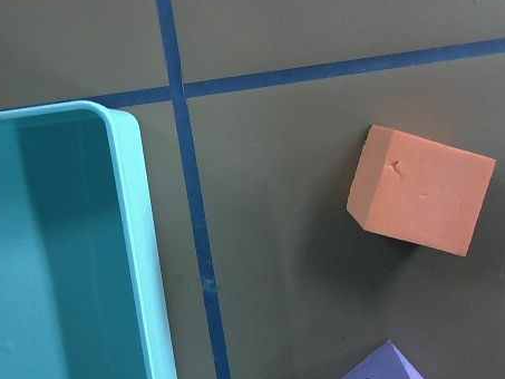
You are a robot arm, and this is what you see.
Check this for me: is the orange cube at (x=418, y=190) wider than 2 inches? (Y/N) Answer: Y.
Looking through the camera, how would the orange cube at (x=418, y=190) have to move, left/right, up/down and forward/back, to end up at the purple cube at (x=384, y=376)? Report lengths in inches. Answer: left 0.4, down 5.0, forward 1.7
